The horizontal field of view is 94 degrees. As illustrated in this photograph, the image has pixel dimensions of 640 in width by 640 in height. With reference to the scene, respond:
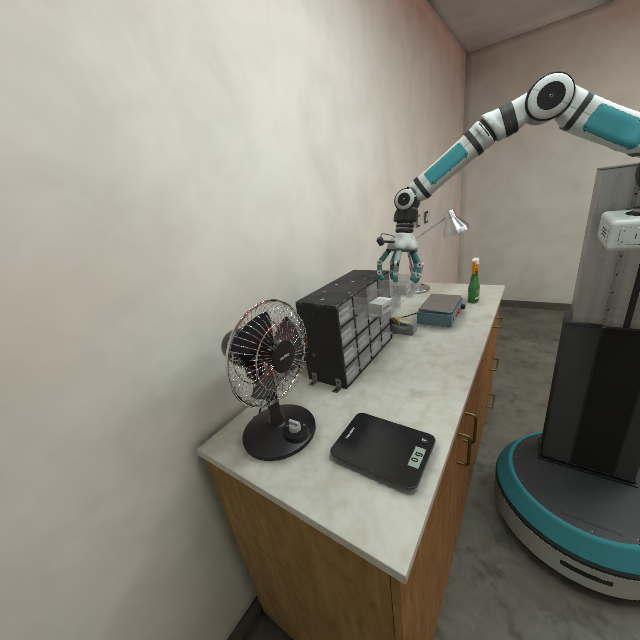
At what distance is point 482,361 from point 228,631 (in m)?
1.393

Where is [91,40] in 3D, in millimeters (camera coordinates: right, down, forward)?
(-434, -531, 564)

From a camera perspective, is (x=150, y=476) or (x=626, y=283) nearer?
(x=150, y=476)

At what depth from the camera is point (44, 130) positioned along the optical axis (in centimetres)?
52.5

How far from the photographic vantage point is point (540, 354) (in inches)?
97.34

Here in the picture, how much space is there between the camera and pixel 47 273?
54.9 centimetres

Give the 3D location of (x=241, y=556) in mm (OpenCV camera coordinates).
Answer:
(-278, 839, 1053)

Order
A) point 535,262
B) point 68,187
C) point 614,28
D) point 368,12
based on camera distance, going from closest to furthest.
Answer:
point 68,187
point 368,12
point 614,28
point 535,262

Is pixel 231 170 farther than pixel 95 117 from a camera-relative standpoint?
Yes

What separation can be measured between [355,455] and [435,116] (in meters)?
2.564

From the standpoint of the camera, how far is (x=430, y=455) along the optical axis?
0.708 m

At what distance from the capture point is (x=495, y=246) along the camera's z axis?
10.716 ft

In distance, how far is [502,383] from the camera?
2.203 metres

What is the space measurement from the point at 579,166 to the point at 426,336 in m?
2.757

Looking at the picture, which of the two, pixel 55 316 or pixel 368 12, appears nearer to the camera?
pixel 55 316

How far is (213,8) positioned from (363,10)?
92.2cm

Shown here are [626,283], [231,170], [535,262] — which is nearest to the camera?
[231,170]

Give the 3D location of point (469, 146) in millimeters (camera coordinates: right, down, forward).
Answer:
(425, -493, 843)

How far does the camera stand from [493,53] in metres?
2.692

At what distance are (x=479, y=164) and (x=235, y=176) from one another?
313.8 centimetres

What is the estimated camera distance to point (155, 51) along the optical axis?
0.655 m

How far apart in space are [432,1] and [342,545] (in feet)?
9.490

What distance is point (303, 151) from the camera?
1.087 m
